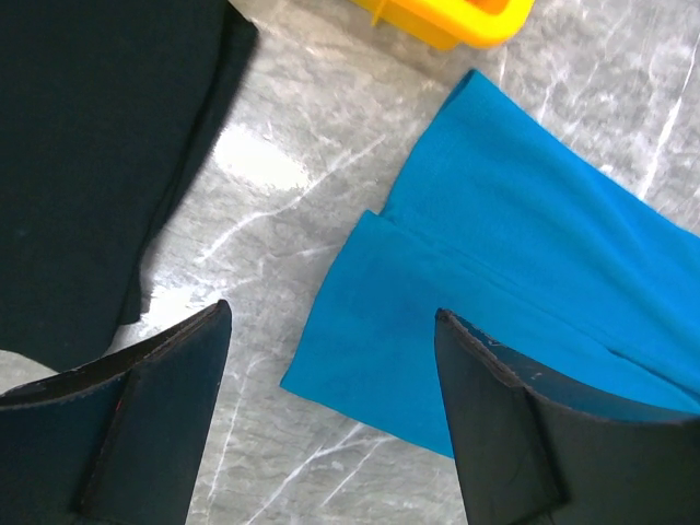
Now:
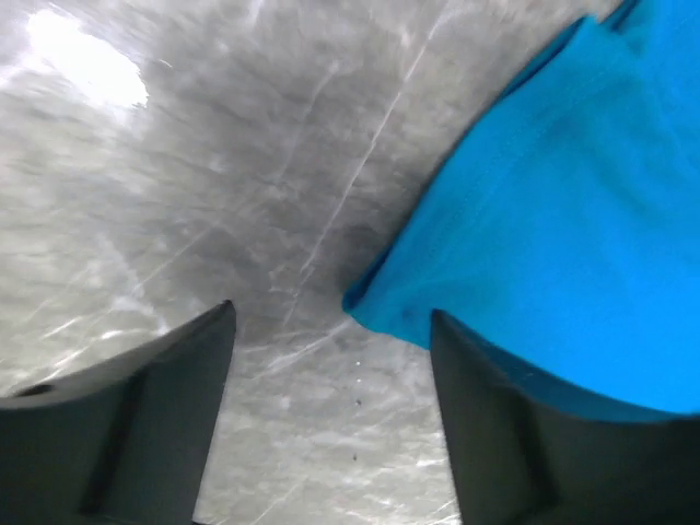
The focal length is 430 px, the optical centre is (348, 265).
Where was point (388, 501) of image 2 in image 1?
out of view
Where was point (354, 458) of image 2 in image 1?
out of view
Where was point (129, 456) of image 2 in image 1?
on the gripper
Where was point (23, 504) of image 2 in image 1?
on the gripper
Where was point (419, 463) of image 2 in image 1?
out of view
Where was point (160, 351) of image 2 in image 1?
on the gripper
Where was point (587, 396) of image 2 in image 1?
on the gripper
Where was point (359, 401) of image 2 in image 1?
out of view
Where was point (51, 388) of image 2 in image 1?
on the gripper
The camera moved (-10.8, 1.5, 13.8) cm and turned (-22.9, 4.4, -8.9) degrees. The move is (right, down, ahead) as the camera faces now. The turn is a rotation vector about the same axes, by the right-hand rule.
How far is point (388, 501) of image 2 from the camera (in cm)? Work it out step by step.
Match in image 1: out of view, so can't triangulate
Depth ≈ 25.4 cm
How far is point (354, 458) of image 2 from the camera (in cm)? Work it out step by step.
Match in image 1: out of view, so can't triangulate
Depth ≈ 22.6 cm
